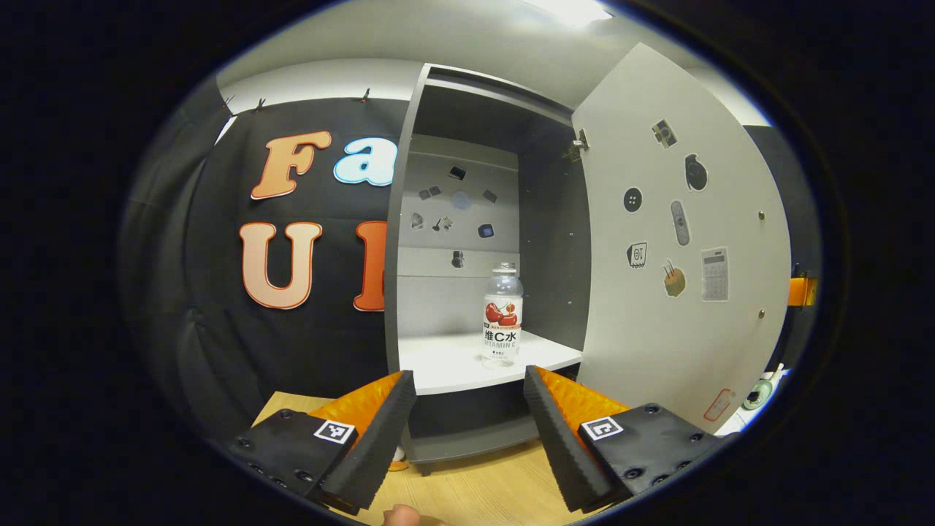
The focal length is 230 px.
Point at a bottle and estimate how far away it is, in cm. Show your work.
Position in the image: (505, 287)
Endpoints: (484, 314), (522, 316)
Span in pixels = √((522 − 484)² + (316 − 314)²) = 38 px
Physical span ≈ 6.0 cm
Depth = focal length × physical span ÷ span in pixels = 230 × 6.0 ÷ 38 = 36.3 cm
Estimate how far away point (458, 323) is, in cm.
59.3
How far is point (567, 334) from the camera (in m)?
0.45
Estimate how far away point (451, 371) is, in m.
0.34
